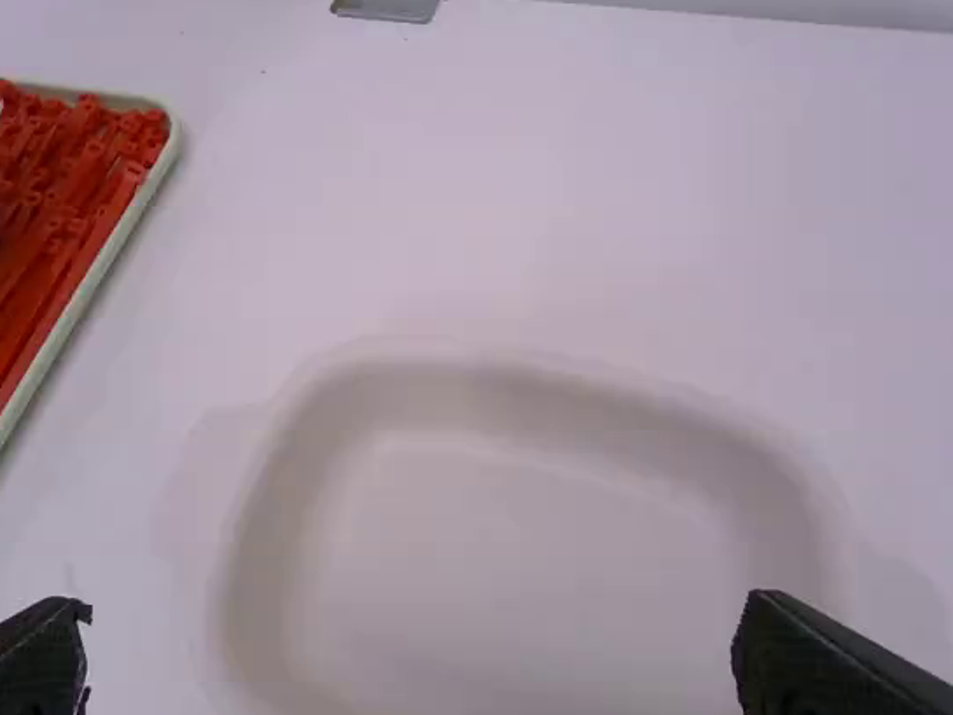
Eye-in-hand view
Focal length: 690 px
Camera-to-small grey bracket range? Approx. 0.416 meters
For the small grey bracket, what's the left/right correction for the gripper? Right 0.002 meters
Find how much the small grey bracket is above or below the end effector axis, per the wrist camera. Up 0.098 meters
